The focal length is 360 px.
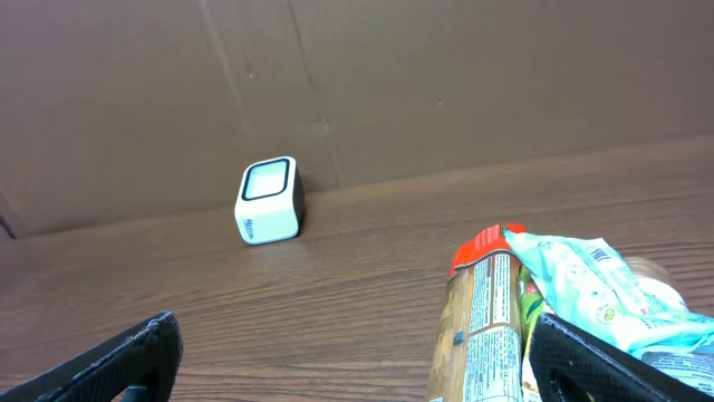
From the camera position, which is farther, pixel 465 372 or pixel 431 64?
pixel 431 64

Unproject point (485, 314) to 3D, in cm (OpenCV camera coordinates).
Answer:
(9.2, 8.0, 25.1)

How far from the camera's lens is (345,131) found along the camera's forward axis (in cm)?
63.3

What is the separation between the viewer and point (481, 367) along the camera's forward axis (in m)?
0.22

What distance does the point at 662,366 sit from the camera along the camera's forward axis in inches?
6.64

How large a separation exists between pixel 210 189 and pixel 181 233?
0.388ft

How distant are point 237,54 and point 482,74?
400mm

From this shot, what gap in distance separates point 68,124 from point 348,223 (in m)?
0.62

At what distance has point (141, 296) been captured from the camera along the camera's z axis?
49.0 cm

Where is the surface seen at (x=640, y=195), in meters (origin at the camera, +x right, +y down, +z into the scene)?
(0.343, -0.004, 0.428)

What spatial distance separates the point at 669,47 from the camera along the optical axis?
50.0cm

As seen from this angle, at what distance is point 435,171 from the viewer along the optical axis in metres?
0.63

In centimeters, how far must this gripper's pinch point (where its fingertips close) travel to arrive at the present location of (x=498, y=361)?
16.0

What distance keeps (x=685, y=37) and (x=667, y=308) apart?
47.9 centimetres

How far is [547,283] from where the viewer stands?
0.799 ft

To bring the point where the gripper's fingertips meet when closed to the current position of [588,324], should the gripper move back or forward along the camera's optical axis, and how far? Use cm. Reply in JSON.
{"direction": "forward", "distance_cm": 10.1}

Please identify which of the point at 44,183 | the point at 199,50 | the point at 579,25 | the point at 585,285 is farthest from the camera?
the point at 44,183

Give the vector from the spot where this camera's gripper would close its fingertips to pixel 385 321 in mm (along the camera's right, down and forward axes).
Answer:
(31, 82, 252)

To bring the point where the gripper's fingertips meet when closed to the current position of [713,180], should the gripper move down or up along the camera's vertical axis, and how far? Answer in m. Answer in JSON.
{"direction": "up", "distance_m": 0.057}

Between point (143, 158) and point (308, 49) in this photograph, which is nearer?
point (308, 49)

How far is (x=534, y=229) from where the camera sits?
419 mm

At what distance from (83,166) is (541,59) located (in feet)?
2.93

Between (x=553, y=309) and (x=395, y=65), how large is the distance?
44.7 centimetres

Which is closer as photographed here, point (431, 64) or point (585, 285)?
point (585, 285)

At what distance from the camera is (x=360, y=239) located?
1.609ft

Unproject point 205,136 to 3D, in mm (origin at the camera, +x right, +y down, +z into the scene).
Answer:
(-279, -118, 682)

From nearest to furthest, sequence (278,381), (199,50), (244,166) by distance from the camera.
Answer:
(278,381) → (199,50) → (244,166)
